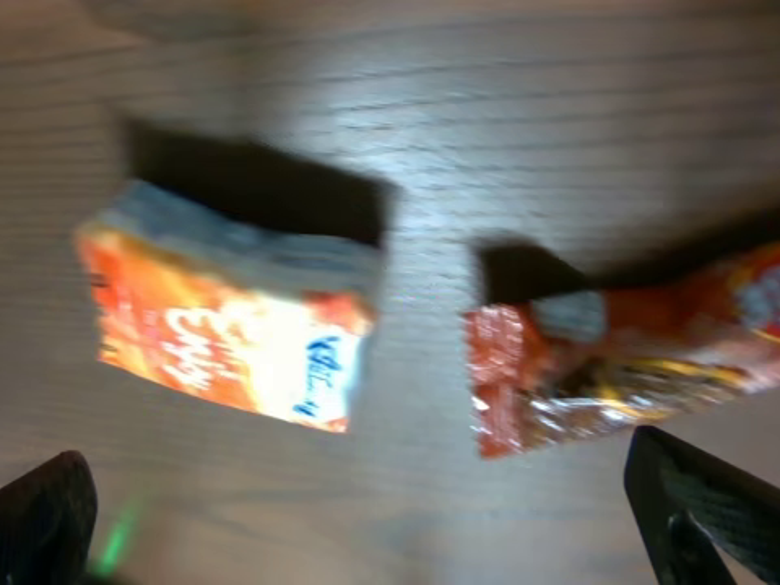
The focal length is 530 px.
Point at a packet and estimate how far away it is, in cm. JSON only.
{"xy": [238, 301], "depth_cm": 11.6}
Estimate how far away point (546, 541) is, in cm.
21.7
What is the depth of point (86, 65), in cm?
11.6
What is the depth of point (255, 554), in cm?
28.8
